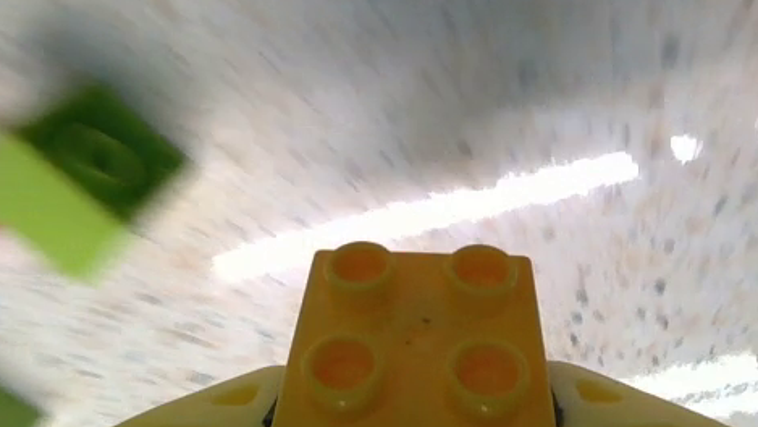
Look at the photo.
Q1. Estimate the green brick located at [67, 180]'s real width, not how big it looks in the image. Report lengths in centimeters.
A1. 2.7 centimeters.

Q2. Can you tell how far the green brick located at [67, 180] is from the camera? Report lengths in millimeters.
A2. 117 millimeters.

